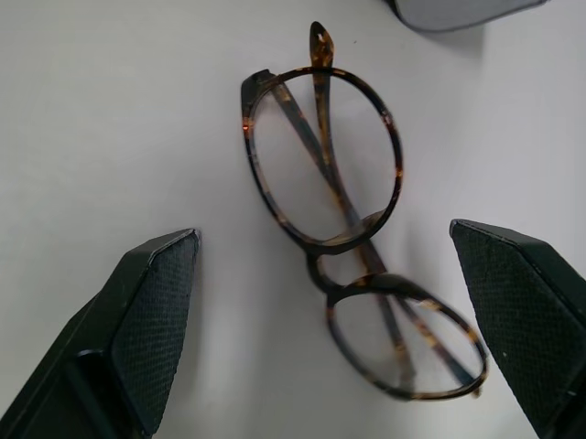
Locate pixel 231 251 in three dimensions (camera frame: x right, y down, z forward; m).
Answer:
(-0.017, 0.010, 0.109)

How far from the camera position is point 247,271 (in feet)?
0.364

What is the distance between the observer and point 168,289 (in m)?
0.077

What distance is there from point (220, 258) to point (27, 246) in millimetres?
47

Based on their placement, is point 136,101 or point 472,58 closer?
point 136,101

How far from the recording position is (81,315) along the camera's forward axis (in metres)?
0.062

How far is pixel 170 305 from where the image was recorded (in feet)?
0.257

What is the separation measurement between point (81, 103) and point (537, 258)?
110mm

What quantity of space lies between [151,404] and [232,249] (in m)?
0.049

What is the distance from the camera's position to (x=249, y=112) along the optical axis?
0.374 ft

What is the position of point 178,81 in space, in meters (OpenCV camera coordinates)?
(-0.032, -0.040, 0.104)

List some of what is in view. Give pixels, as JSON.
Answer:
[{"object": "folded glasses", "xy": [352, 246]}]

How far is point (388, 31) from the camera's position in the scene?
0.147 meters

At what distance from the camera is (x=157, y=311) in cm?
7.1

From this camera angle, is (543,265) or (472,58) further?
(472,58)

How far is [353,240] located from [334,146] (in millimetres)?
34

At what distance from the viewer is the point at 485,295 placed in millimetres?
86
